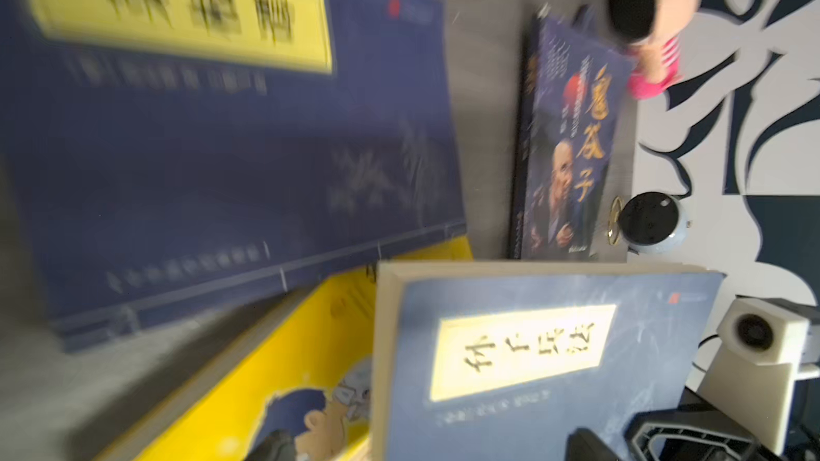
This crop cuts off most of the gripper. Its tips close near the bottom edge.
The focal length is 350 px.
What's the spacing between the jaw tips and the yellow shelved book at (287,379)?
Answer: Distance is 0.087 metres.
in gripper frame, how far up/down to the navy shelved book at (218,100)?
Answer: The gripper's vertical error to the navy shelved book at (218,100), expressed in its own frame, is 0.077 metres up.
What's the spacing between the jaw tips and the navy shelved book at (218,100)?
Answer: Distance is 0.130 metres.
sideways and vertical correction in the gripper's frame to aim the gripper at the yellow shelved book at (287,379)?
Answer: It's 0.061 metres to the left and 0.029 metres down in the gripper's frame.
